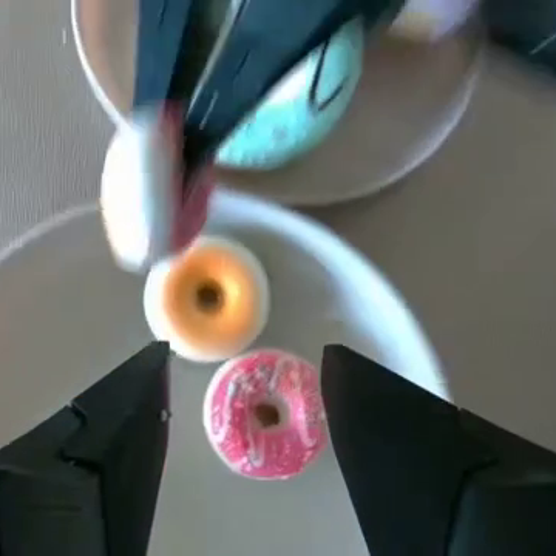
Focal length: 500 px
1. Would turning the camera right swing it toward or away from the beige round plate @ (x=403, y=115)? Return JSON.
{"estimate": "toward"}
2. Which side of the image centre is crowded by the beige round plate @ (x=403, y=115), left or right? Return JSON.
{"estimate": "right"}
